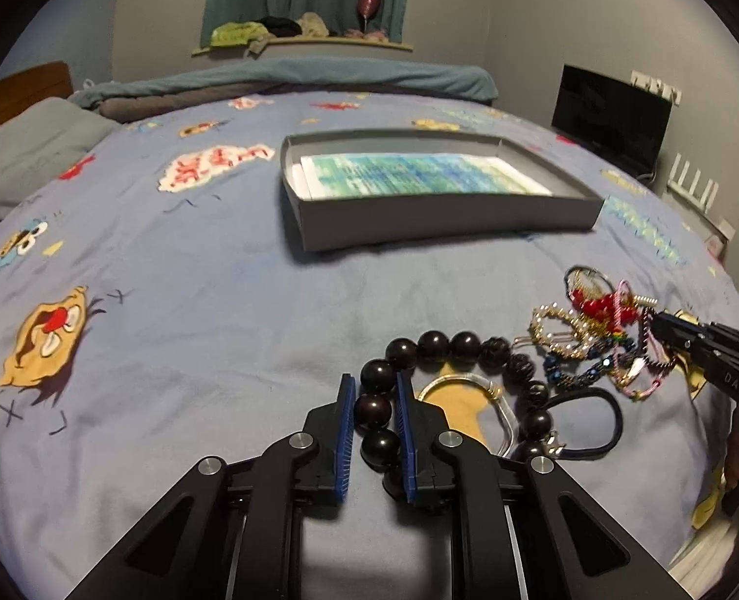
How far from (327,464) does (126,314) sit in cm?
15.4

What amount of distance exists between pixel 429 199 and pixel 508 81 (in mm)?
2409

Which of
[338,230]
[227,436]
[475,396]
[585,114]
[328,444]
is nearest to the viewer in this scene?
[328,444]

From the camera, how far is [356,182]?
27.3cm

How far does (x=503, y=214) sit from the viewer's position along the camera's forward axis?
203 mm

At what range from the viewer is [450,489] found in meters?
0.06

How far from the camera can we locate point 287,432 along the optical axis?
0.338ft

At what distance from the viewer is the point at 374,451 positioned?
0.312 feet

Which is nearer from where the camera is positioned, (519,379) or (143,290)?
(519,379)

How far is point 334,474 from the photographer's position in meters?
0.07

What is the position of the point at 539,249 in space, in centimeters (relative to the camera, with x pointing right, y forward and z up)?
(13.2, 20.6, 4.0)

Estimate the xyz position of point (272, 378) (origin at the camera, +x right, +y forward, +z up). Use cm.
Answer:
(-4.1, 12.0, -3.3)

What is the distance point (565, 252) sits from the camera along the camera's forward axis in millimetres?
205

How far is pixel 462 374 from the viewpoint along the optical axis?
0.13m

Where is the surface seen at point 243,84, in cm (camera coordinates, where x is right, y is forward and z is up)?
(-45.6, 81.1, 78.0)

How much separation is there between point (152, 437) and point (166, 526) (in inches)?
2.51

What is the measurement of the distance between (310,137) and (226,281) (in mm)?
217

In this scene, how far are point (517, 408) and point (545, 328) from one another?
0.05 metres

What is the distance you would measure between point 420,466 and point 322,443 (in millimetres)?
28

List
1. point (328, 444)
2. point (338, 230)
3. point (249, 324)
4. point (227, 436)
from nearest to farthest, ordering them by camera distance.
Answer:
point (328, 444) → point (227, 436) → point (249, 324) → point (338, 230)

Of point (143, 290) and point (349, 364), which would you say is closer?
point (349, 364)

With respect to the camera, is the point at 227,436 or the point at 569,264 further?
the point at 569,264

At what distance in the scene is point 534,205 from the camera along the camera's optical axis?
0.20 metres
